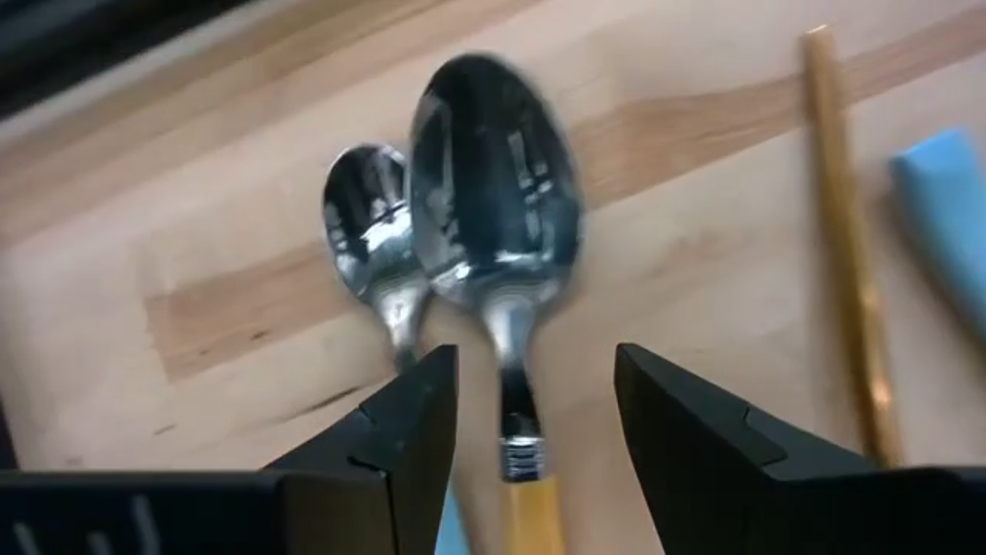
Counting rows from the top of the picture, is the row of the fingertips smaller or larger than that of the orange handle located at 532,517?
Smaller

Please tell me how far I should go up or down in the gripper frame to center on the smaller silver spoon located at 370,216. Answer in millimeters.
29 mm up

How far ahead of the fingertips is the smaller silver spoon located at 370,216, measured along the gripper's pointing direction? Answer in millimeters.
Approx. 20 mm

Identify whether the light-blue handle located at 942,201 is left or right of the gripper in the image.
Right

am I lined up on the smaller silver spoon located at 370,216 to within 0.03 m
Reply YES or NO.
NO

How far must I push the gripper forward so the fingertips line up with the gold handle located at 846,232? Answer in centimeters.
Approx. 1.2 cm

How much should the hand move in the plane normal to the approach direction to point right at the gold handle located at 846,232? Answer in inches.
2.7 in right; 1.1 in up

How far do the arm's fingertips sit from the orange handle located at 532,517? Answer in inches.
Approx. 1.2 in

